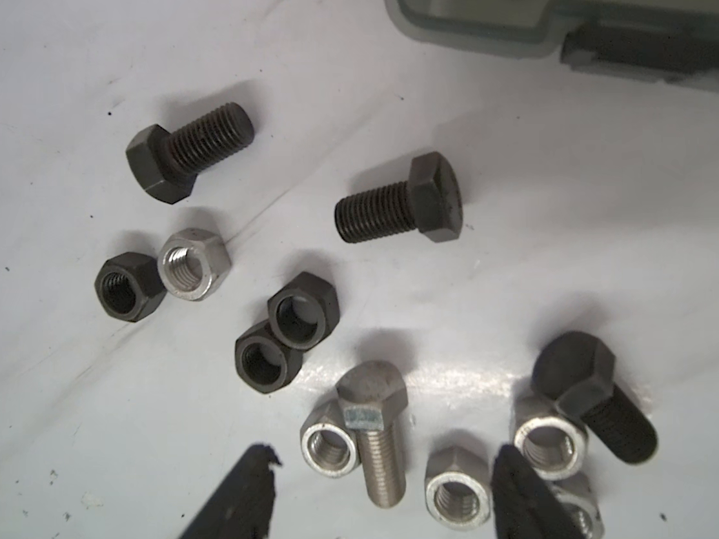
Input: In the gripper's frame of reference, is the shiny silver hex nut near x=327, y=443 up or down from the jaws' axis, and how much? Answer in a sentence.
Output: The up/down move of the end effector in its own frame that lines it up with the shiny silver hex nut near x=327, y=443 is 0.062 metres down.
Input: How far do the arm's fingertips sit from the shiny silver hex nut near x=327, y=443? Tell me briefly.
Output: Around 0.087 metres to the shiny silver hex nut near x=327, y=443.
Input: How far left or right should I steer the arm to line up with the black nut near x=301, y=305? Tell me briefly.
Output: Roughly 0.032 metres left.
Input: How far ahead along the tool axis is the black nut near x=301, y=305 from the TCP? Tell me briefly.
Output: Still 0.075 metres.
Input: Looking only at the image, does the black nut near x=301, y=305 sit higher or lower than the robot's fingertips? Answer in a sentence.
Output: The black nut near x=301, y=305 is higher in the image.
